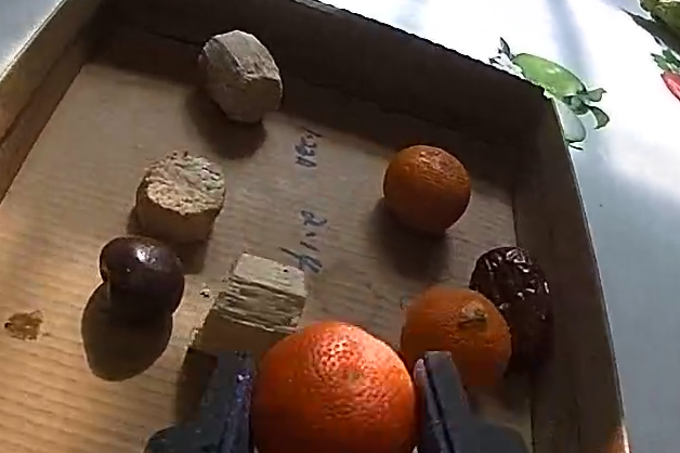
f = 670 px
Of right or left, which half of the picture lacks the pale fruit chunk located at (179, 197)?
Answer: right
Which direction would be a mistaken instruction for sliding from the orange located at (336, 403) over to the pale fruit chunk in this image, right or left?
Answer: right
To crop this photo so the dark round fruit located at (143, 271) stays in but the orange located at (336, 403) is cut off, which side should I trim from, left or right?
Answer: right
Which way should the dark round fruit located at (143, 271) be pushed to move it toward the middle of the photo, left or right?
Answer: right
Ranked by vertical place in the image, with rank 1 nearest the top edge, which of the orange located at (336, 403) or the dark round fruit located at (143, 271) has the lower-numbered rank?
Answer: the dark round fruit
